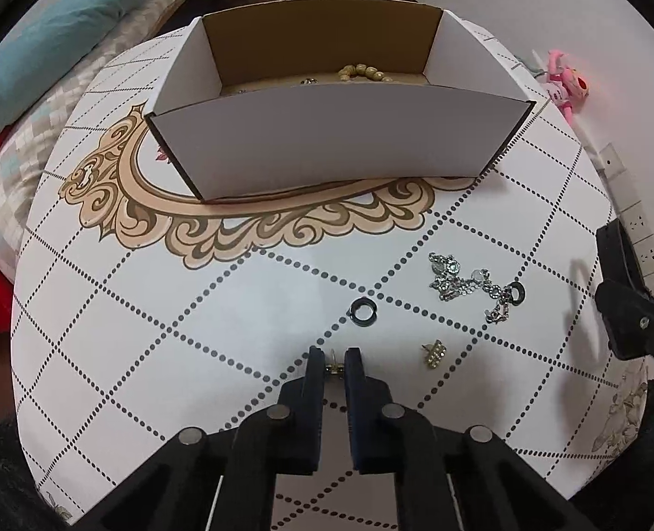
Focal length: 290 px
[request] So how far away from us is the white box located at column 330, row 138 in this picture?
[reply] It's 12.0cm away.
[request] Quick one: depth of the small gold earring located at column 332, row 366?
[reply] I'd estimate 12.4cm.
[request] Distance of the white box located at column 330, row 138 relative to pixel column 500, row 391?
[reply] That's roughly 15.2cm.
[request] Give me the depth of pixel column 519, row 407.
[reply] It's about 11.6cm away.
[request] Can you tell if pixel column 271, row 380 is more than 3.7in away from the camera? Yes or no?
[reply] Yes.
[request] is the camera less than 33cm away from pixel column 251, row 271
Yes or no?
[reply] Yes.
